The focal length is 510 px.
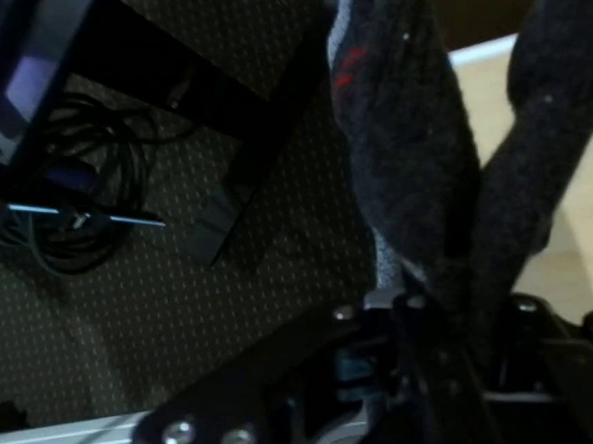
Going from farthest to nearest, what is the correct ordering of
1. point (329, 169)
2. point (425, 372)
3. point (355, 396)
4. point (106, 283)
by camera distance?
point (106, 283) > point (329, 169) > point (355, 396) > point (425, 372)

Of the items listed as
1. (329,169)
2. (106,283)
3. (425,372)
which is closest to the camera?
(425,372)

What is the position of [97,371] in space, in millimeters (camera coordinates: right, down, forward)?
(-465, 355, 1277)

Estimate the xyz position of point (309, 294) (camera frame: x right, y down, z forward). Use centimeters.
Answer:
(2.9, 15.9, 112.9)

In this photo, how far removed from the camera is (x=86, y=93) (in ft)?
3.967

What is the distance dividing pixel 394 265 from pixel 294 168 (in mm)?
998

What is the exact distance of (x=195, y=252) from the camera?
3.799ft

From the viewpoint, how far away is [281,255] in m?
1.143

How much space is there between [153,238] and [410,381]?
3.893ft

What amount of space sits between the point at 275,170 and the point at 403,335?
1040 mm

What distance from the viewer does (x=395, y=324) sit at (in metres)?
0.120

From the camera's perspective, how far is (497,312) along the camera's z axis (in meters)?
0.122

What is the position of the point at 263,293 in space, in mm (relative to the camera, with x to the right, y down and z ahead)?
(-71, 160, 1157)

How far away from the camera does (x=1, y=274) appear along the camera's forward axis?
1.352 m

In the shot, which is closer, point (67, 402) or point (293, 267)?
point (293, 267)

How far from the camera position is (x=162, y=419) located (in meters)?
0.088

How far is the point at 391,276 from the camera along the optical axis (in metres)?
0.139

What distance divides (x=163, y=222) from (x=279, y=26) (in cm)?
48.9

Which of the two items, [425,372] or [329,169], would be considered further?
[329,169]

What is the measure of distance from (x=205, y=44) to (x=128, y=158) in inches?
12.25

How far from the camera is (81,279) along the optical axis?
1.282 m

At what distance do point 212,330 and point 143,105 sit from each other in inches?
20.99

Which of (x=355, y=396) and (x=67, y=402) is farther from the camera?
(x=67, y=402)
